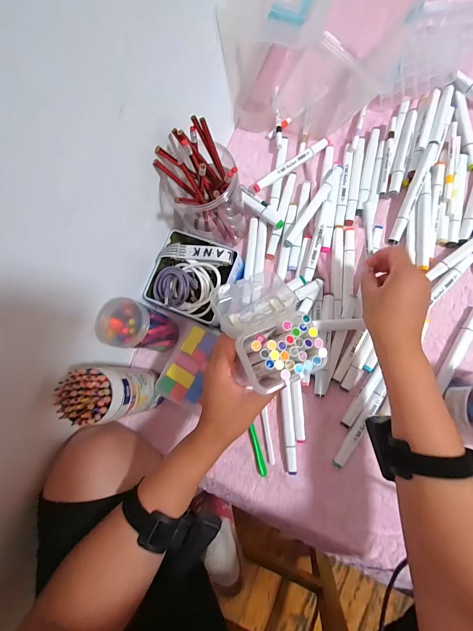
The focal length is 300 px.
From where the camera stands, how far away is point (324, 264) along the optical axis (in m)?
0.472

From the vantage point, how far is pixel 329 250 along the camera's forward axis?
0.472 meters

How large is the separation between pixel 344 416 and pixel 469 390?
0.509 feet

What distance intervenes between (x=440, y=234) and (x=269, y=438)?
39.9 centimetres

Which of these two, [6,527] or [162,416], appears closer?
[6,527]

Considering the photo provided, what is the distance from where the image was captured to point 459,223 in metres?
0.445

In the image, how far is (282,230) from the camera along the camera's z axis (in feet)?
1.585

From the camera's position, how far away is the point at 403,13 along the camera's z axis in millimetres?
417

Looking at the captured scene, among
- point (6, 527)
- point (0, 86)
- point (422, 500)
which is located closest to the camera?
point (0, 86)

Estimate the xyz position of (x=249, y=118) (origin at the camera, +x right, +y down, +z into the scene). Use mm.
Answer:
(24, -361, 544)

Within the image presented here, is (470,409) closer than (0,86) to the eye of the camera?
No

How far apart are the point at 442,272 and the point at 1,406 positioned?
1.869 ft

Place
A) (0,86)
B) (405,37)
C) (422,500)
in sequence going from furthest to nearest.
(405,37) → (422,500) → (0,86)

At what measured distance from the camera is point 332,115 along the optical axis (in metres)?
0.518

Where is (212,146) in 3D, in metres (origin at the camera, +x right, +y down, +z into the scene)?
(-0.032, -0.218, 0.385)

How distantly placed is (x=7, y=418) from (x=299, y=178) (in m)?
0.521

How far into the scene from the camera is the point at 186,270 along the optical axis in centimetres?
44.9

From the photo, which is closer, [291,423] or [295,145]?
[291,423]

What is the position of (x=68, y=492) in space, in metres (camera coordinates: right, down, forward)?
(-0.204, 0.215, 0.362)

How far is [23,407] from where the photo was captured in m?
0.316

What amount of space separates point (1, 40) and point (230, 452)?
500mm

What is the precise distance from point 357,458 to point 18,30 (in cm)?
58.0

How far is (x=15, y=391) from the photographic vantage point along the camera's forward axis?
300 millimetres
